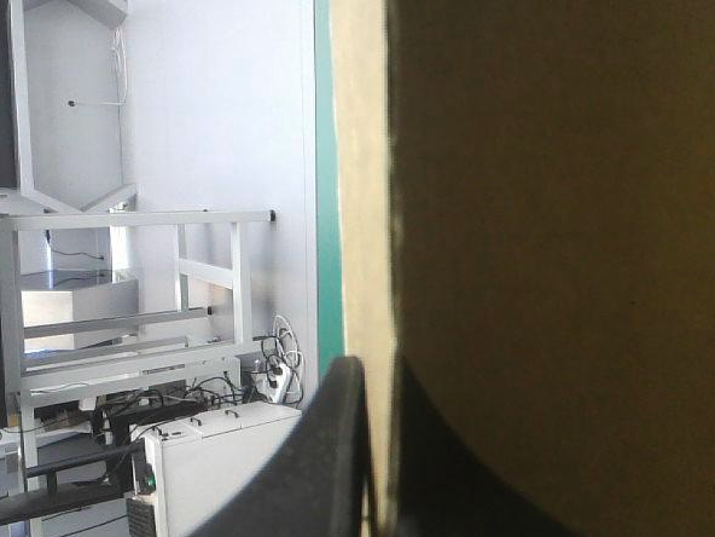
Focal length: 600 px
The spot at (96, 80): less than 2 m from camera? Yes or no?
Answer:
No
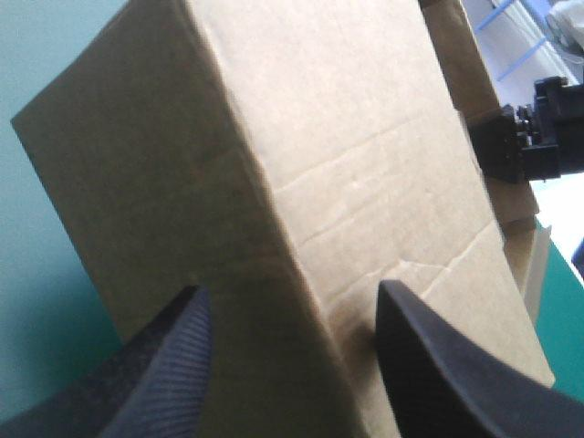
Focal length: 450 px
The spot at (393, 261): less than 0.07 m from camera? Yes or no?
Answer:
No
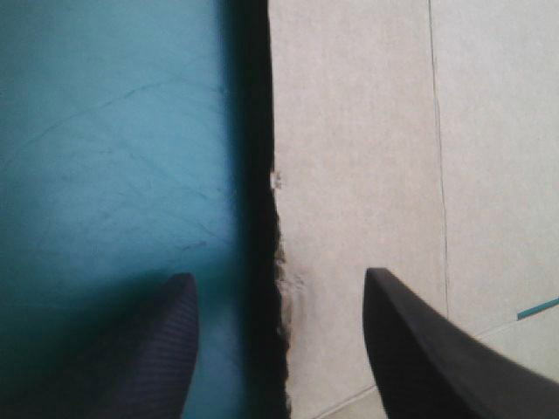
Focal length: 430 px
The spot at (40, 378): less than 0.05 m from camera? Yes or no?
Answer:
No
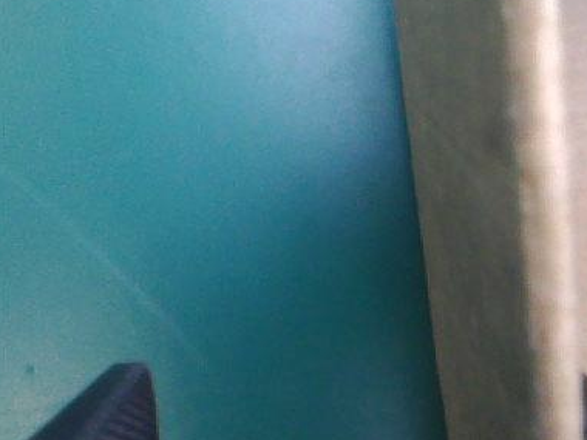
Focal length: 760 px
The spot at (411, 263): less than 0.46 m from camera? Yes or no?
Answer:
Yes
